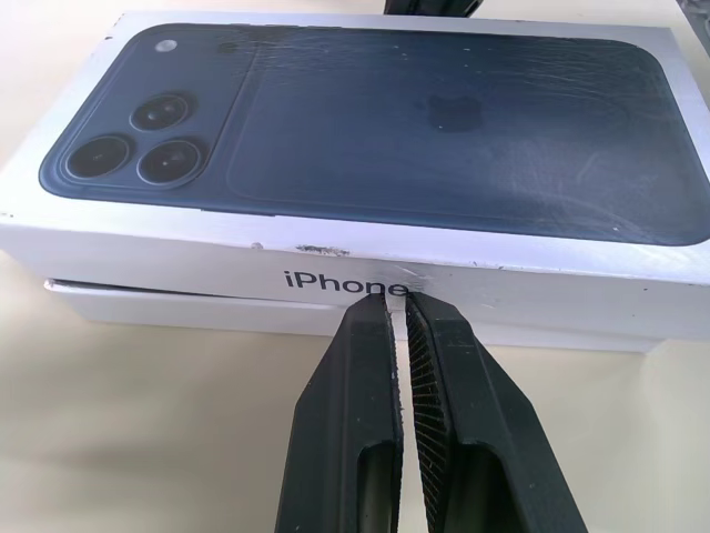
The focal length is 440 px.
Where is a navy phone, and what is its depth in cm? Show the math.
Pixel: (504, 133)
Edge pixels: (85, 101), (693, 147)
Span in pixels = √((693 - 85)² + (147 - 101)²) = 610 px
True span ≈ 16.4 cm
Distance from the camera = focal length × true span / span in pixels = 440 × 16.4 / 610 = 11.8 cm
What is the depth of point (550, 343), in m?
0.127
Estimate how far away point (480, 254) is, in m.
0.090
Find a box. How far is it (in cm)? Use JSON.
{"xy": [637, 289], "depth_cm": 9.2}
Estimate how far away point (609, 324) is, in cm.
10.8
